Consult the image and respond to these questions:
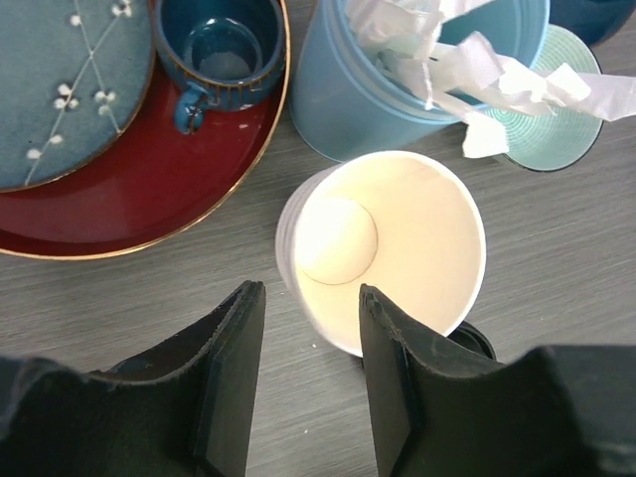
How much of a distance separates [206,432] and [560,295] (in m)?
0.39

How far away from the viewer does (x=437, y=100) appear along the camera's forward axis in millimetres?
134

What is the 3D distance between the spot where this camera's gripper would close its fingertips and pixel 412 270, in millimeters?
90

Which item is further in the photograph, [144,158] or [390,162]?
[144,158]

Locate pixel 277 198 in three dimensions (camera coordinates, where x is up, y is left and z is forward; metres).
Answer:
(0.034, 0.033, 0.315)

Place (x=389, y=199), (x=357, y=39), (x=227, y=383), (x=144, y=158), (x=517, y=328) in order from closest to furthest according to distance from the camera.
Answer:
(x=227, y=383) < (x=357, y=39) < (x=389, y=199) < (x=144, y=158) < (x=517, y=328)

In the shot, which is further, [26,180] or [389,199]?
[26,180]

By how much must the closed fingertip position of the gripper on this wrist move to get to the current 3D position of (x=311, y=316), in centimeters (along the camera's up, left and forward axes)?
(-1.4, 0.0, 1.5)

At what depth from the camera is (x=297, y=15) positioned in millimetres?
311

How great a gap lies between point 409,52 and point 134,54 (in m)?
0.22

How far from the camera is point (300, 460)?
326 millimetres

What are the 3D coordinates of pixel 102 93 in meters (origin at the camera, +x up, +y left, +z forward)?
(0.102, 0.150, 0.268)

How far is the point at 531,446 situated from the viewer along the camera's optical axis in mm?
38

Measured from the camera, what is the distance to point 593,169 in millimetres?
373

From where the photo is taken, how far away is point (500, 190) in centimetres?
35.4

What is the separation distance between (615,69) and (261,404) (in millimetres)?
452

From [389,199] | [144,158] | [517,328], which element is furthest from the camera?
[517,328]

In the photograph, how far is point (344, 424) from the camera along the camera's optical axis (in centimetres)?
33.3

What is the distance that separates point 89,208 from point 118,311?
80 mm

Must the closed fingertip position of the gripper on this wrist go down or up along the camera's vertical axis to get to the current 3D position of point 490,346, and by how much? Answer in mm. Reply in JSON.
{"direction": "down", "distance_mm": 59}

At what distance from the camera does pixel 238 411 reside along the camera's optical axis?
10.0 centimetres

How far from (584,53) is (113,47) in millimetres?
350

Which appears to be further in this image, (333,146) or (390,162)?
(333,146)

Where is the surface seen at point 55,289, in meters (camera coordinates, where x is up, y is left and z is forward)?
(-0.036, 0.194, 0.285)

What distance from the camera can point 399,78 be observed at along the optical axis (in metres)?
0.15

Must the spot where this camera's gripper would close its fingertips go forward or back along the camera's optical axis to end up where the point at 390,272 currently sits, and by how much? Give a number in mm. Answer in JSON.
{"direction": "forward", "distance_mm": 90}

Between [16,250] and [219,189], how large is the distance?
13.9cm
